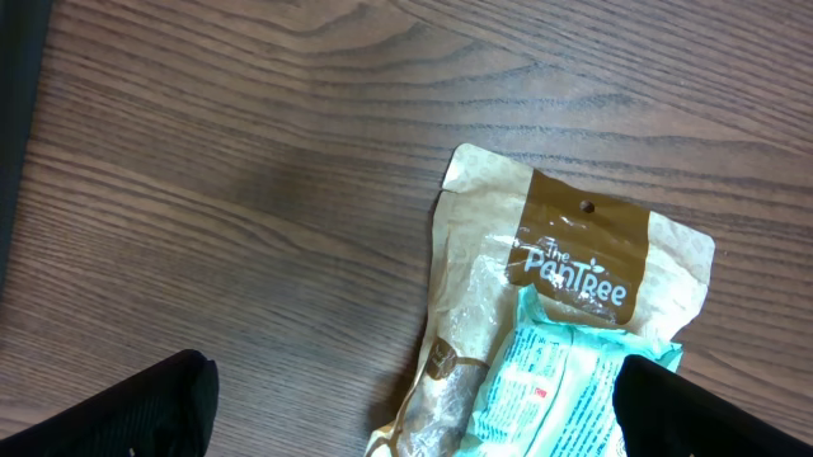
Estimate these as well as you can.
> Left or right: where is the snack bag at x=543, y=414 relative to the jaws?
right
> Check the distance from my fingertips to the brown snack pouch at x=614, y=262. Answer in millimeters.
158 millimeters
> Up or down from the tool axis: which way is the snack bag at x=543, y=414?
down
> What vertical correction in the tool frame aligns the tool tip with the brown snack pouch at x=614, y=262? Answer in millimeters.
down by 35 millimeters
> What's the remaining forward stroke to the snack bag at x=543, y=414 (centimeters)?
6.8 centimeters
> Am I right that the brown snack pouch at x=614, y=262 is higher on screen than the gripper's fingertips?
yes
